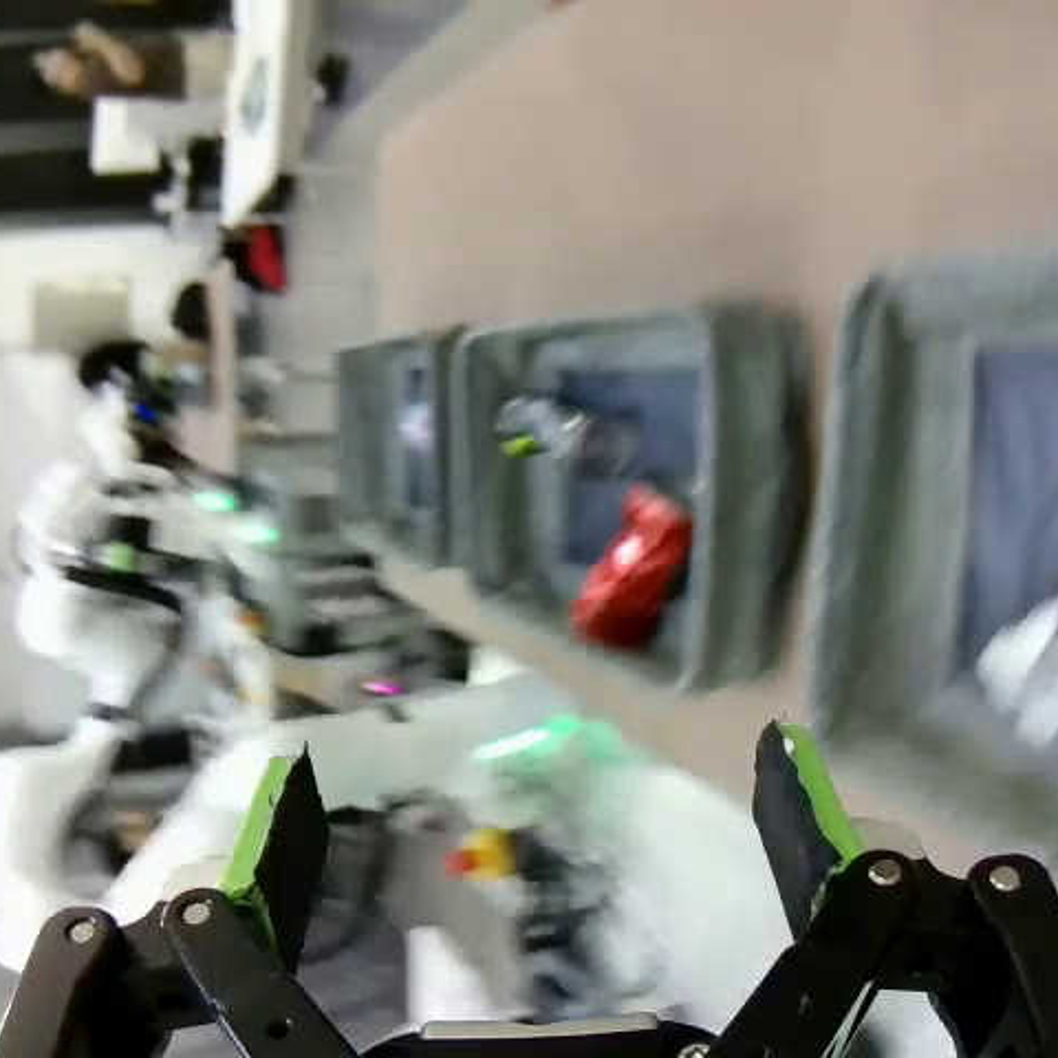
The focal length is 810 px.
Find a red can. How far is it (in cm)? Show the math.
Position in the image: (629, 569)
Edge pixels: (602, 555), (677, 593)
Size in pixels = sqrt((677 - 602)^2 + (593 - 555)^2) = 84 px
True size: about 5.6 cm
Depth = focal length * true size / size in pixels = 810 * 5.6 / 84 = 54.0 cm
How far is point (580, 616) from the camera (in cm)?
55.9
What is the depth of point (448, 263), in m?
0.822
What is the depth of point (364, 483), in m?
0.958
